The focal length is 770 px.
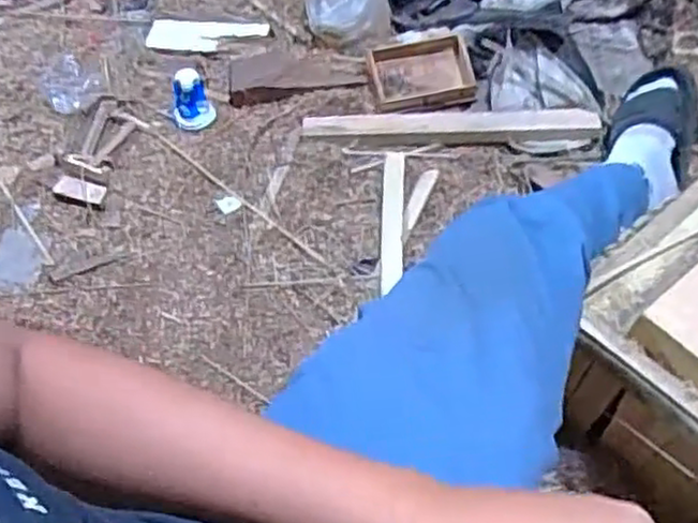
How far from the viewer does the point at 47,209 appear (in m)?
1.118

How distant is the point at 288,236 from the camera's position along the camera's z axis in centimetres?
114.0

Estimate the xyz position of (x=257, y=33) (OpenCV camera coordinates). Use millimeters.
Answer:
(-166, -411, 1382)

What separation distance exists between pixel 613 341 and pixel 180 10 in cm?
107.2

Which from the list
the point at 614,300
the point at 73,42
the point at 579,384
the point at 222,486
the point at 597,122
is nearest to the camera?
the point at 222,486

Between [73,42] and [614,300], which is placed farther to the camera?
[73,42]

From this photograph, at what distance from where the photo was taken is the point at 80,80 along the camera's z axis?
50.91 inches

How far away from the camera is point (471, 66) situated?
129.2 cm

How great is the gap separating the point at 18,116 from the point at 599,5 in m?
1.006

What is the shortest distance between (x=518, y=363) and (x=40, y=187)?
0.819 meters

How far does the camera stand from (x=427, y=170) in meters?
1.225

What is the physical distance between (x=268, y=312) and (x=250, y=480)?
0.714 meters

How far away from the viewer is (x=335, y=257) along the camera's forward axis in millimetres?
1122

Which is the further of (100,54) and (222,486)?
(100,54)

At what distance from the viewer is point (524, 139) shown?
1.245 meters

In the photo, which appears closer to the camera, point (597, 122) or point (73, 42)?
point (597, 122)

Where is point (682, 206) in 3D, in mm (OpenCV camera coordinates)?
(357, -59, 870)

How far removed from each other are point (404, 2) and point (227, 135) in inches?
16.16

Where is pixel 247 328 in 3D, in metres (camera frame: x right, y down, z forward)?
(-0.141, 0.093, 1.049)

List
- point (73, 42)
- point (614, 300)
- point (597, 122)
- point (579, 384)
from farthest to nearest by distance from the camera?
1. point (73, 42)
2. point (597, 122)
3. point (579, 384)
4. point (614, 300)

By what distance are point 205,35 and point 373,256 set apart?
0.554 m

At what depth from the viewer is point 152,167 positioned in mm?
1204

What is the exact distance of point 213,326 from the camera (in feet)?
3.450
